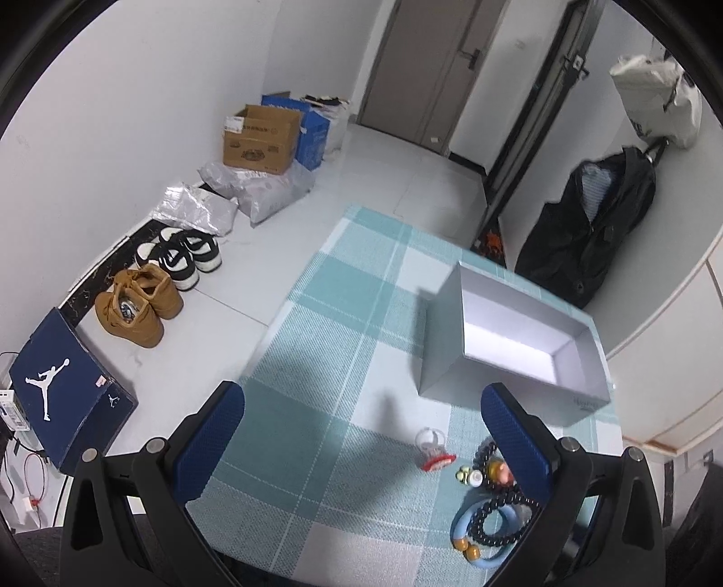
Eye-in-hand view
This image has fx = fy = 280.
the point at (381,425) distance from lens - 18.1 centimetres
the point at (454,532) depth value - 13.3 centimetres
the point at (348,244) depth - 29.3 centimetres
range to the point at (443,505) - 15.0 centimetres
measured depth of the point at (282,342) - 19.9 centimetres
